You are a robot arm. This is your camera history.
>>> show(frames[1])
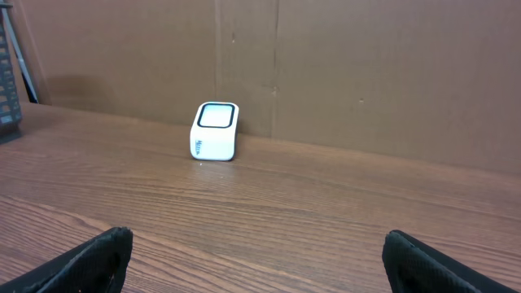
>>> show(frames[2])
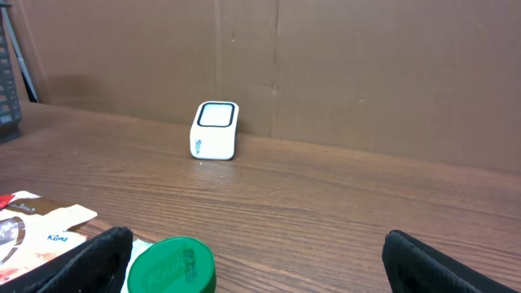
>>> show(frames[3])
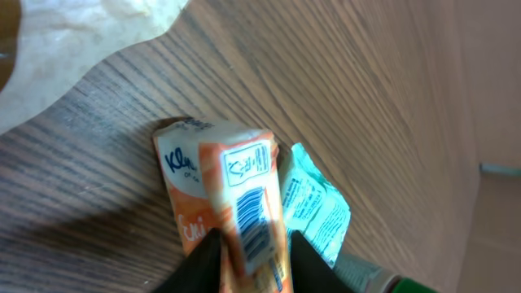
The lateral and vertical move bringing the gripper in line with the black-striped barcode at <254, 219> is 0.1 cm to the left and 1.3 cm up.
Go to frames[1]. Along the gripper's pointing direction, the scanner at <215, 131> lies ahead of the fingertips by 41.5 cm.
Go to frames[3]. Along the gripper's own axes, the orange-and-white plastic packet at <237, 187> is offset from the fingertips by 0.6 cm to the left, 2.5 cm up and 0.2 cm back.
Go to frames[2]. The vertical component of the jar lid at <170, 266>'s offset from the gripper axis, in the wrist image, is 10.3 cm down.
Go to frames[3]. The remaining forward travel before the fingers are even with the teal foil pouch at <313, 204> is 5.7 cm.
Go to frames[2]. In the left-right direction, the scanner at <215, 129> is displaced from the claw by 8.8 cm to the left.
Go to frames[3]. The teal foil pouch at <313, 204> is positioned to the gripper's right.
